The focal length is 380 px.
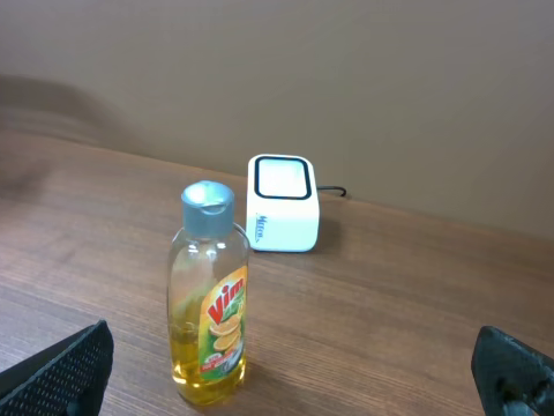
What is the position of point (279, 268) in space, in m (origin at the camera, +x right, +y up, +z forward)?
(0.004, -0.071, 0.441)

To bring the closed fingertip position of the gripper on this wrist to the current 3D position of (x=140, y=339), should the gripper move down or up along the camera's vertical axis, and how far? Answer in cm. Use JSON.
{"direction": "down", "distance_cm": 8.0}

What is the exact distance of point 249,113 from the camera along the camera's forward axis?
639mm

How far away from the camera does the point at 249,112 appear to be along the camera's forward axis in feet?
2.092

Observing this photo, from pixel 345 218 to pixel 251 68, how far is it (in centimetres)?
28.5

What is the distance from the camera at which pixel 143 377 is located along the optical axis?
29.8cm

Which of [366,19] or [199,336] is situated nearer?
[199,336]

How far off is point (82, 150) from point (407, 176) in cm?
61.8

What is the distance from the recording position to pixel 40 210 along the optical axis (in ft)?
1.723

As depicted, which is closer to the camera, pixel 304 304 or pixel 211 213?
pixel 211 213

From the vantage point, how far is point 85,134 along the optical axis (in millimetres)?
780

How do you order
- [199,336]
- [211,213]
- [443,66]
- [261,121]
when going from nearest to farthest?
[211,213]
[199,336]
[443,66]
[261,121]

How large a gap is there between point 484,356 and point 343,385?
239mm

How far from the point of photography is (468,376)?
31.5 centimetres

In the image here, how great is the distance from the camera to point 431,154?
0.563m

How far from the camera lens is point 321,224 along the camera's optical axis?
54.3 centimetres

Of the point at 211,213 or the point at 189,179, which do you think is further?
the point at 189,179

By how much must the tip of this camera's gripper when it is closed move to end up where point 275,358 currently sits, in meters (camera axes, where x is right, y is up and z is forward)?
(-0.005, -0.095, 0.226)

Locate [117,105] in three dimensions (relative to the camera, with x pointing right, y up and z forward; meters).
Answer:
(-0.304, 0.195, 0.725)

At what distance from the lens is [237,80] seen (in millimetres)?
622

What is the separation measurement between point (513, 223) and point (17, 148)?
89.4 cm

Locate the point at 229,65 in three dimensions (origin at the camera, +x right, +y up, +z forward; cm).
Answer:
(-7.8, 23.4, 61.6)

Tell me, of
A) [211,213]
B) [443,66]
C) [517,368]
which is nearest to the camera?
[517,368]

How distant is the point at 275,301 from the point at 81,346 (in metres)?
0.314

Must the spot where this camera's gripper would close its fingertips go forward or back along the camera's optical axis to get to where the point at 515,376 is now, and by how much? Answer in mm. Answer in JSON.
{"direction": "back", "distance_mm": 20}

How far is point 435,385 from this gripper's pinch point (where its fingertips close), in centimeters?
27.2

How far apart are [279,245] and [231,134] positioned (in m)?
0.280
